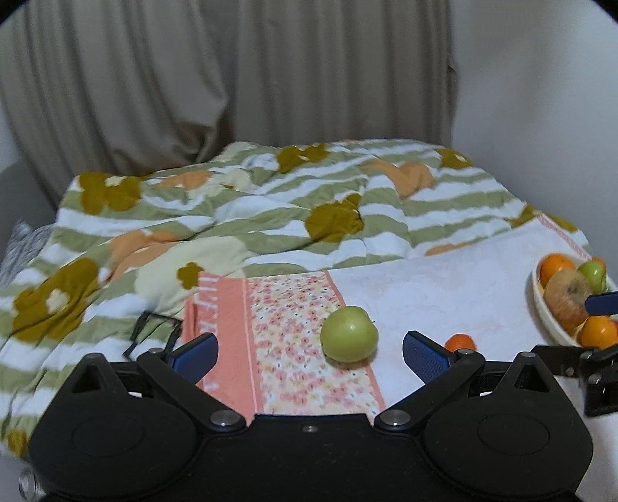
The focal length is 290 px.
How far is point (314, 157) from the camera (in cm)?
110.1
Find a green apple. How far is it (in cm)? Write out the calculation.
Location: (348, 334)
Edges: (322, 351), (373, 324)
Span in the image = √((373 − 322)² + (351 − 324)²) = 58 px
Real span ≈ 5.5 cm
Depth = focal length × real span ÷ span in the image = 290 × 5.5 ÷ 58 = 27.5 cm
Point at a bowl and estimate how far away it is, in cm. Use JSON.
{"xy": [549, 315], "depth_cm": 25.0}
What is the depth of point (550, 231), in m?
0.411
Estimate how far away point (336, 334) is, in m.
0.258
